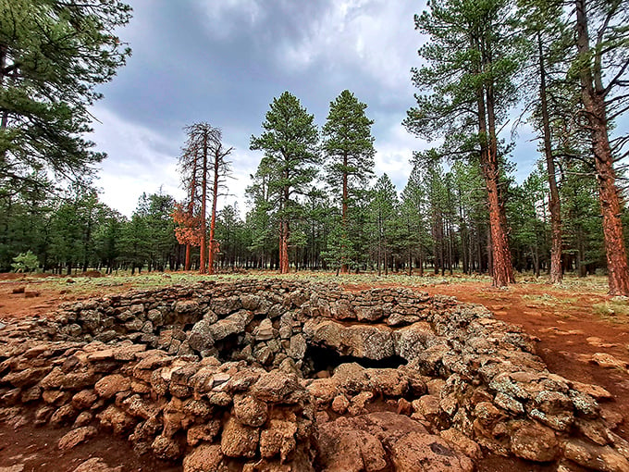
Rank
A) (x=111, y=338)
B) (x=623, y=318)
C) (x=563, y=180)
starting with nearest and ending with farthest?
1. (x=623, y=318)
2. (x=111, y=338)
3. (x=563, y=180)

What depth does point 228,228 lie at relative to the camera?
121ft

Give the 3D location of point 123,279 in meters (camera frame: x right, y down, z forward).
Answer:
(-9.92, 2.23, 11.88)

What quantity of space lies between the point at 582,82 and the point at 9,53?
18.7 meters

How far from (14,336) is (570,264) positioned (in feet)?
178

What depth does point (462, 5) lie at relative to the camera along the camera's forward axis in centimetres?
940

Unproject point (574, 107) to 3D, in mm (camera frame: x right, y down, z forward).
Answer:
(9927, -4884, 8727)

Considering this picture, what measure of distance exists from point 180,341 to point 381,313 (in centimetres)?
615

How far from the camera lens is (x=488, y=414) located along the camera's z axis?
2410 mm

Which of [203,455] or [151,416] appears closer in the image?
[203,455]

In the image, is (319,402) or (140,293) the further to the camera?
(140,293)

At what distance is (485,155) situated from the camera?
10672 mm

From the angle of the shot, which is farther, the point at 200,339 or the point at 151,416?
the point at 200,339

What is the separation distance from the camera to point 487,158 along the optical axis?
10562mm

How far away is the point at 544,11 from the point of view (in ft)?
25.5

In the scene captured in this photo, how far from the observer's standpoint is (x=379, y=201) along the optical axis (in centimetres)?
2072

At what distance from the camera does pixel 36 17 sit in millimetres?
6227

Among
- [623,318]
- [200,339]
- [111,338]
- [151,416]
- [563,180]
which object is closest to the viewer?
[151,416]

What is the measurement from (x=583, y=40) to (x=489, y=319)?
33.8 ft

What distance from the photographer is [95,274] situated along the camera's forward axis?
1480 centimetres

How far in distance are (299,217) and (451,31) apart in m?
12.7

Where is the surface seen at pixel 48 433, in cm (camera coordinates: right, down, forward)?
(-281, 209, 242)

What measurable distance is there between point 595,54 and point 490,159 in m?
4.28
